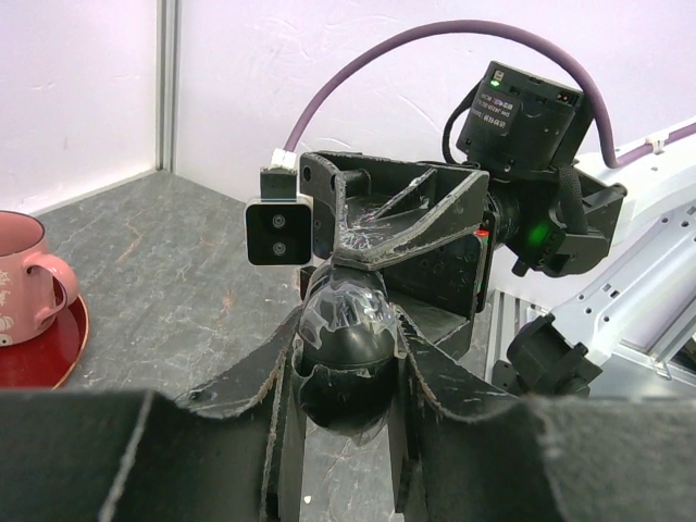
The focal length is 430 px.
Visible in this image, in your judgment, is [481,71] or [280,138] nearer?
[481,71]

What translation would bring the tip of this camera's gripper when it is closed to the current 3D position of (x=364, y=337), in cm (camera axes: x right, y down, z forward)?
(0.4, -0.1, -5.0)

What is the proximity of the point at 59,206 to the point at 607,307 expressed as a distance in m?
0.79

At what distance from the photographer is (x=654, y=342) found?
735mm

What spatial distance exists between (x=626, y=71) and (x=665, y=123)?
0.09m

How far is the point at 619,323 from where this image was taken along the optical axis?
1.406ft

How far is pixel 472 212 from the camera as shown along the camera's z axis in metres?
0.17

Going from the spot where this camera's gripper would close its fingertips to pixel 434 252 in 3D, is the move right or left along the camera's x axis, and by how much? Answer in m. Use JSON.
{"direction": "right", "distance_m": 0.039}

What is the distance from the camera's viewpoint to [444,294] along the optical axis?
0.20 metres

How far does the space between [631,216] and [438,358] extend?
28.2cm

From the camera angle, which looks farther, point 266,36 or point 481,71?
point 266,36

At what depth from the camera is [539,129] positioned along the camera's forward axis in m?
0.23

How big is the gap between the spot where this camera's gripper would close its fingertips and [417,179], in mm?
66

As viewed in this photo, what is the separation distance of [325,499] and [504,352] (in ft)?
1.21

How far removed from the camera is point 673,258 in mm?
409

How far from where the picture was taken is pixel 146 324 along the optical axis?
0.52 meters

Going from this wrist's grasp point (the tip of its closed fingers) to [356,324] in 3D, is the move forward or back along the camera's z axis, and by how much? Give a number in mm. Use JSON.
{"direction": "back", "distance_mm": 49}

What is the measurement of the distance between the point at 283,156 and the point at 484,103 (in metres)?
0.13

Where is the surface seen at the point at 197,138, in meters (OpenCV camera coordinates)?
(-0.320, -0.253, 0.864)

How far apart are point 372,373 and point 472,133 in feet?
0.64

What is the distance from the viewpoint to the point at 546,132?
0.764 feet

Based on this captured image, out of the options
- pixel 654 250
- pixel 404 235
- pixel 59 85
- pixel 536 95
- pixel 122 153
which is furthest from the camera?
pixel 122 153

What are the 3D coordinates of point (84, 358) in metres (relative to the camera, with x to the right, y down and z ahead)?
(-0.295, 0.104, 0.459)

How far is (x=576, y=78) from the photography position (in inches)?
9.36

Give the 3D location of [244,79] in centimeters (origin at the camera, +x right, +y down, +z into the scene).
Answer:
(-20.3, -33.6, 77.9)

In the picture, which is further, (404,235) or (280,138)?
(280,138)

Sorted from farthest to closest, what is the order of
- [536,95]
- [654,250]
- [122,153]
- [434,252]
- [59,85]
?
[122,153], [59,85], [654,250], [536,95], [434,252]
